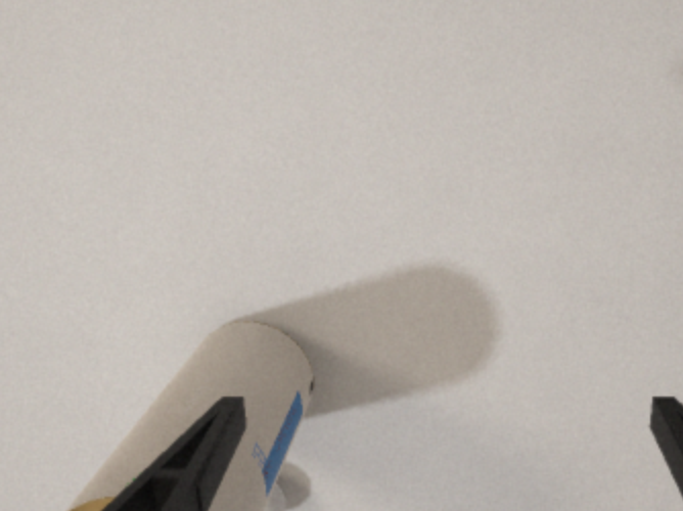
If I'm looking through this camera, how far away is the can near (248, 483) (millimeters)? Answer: It's about 249 mm away.
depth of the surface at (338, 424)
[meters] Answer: It's 0.349 m away.
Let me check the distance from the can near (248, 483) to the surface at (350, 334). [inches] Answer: The distance is about 3.9 in.
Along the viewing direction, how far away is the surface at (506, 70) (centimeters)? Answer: I'd estimate 29.2 cm.
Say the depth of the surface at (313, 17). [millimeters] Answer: Around 298 mm.
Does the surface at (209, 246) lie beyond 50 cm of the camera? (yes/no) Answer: no
